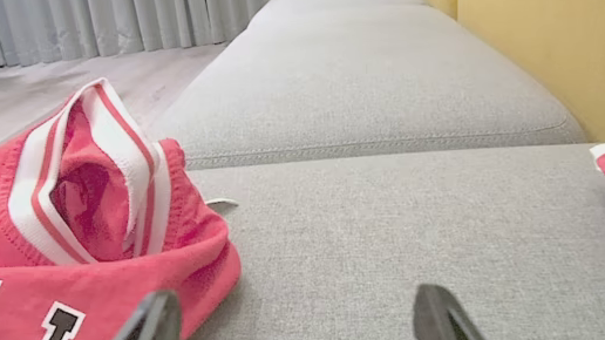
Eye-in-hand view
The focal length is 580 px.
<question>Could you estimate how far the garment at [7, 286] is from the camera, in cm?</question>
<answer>20.9</answer>
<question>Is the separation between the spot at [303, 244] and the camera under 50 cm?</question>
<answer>Yes.</answer>
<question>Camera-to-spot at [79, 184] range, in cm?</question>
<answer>27.3</answer>
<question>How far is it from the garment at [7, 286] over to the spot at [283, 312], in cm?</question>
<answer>12.2</answer>
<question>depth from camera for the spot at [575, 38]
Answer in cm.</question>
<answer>77.5</answer>
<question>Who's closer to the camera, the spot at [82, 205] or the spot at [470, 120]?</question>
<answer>spot at [82, 205]</answer>
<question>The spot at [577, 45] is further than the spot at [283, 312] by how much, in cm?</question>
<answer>49.3</answer>
